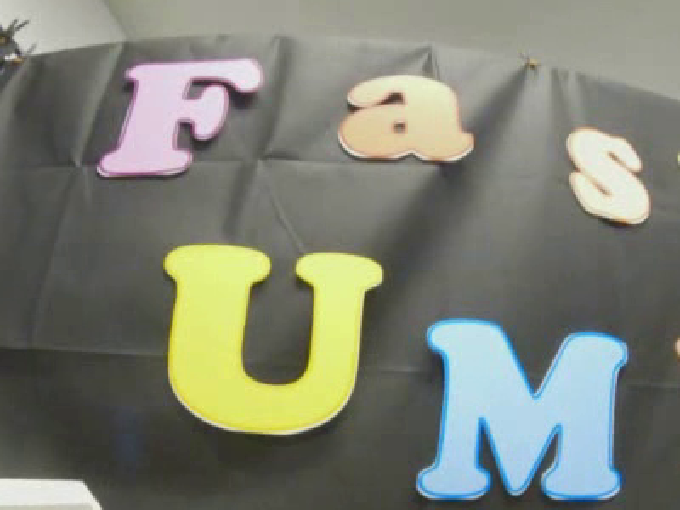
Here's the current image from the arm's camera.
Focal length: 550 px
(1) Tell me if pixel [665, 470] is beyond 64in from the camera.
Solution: no
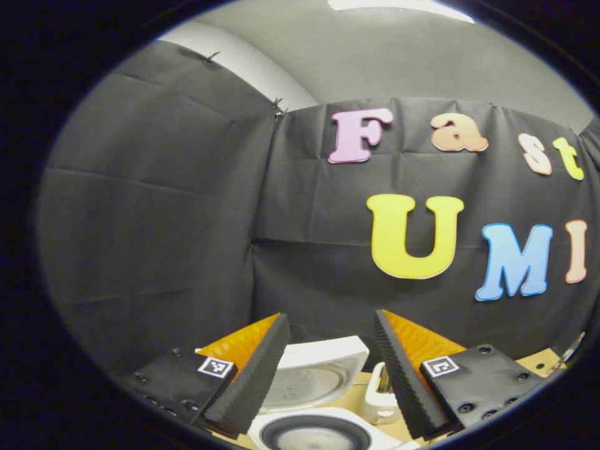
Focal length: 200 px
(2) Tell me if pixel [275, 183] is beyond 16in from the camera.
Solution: yes
